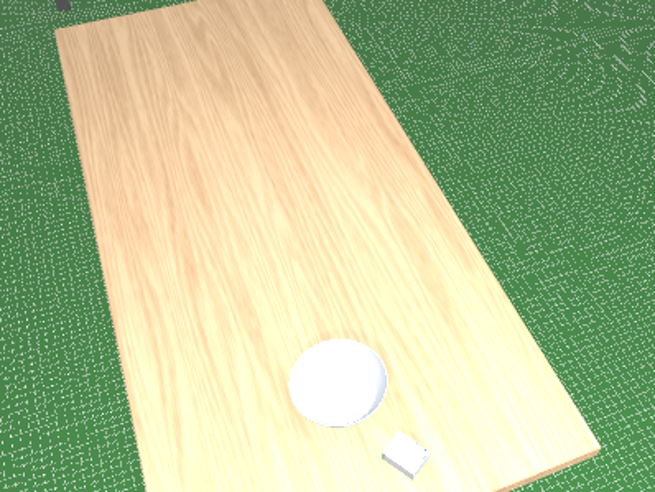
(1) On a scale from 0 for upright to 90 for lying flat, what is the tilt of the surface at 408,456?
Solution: approximately 89 degrees
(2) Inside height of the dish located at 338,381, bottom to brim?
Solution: approximately 2.8 cm
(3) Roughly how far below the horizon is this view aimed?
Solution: approximately 50 degrees
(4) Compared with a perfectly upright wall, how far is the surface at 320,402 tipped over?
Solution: approximately 90 degrees
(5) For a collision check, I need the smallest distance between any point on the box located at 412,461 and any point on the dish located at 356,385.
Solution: approximately 4.0 cm
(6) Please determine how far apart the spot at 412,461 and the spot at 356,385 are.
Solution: approximately 14.0 cm
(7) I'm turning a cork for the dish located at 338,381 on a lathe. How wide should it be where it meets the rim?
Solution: approximately 13.2 cm
